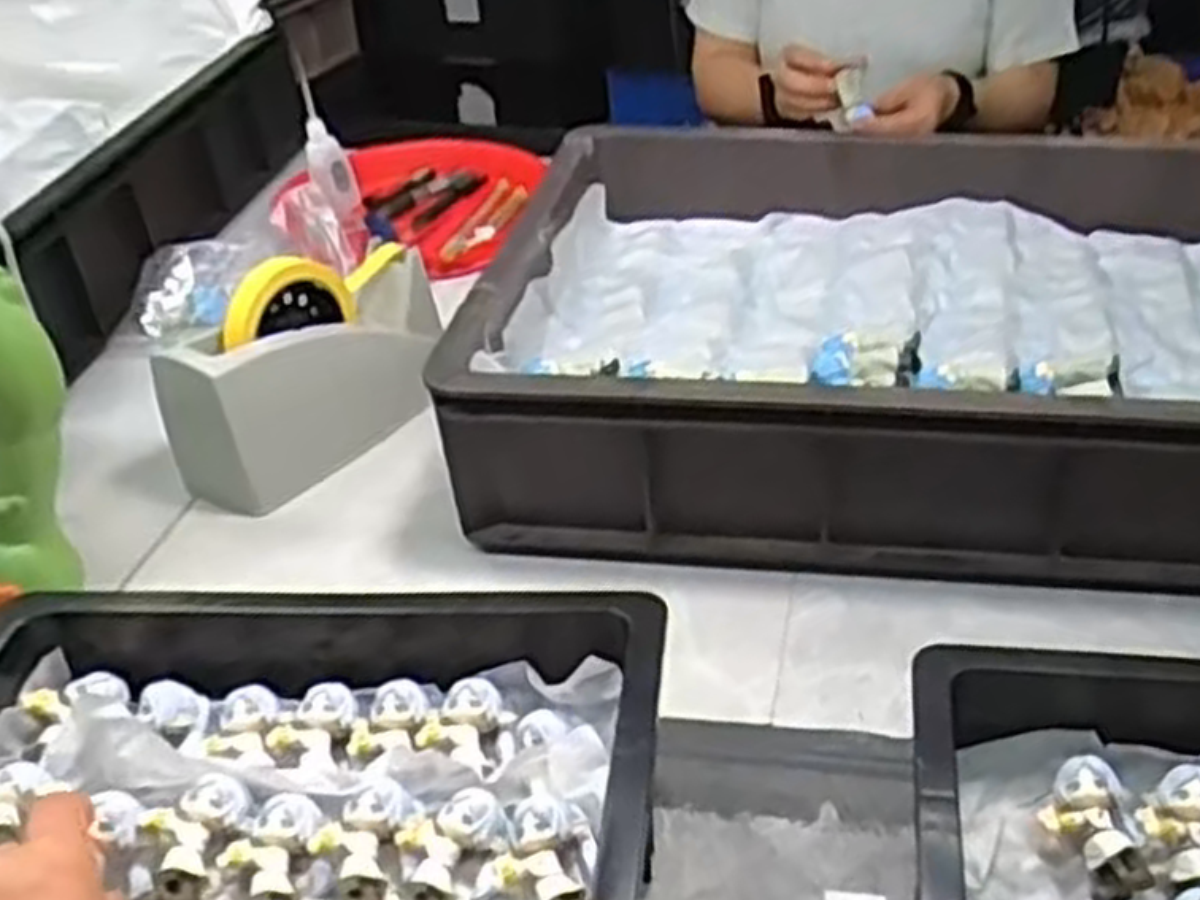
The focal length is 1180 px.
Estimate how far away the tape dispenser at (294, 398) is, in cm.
72.9
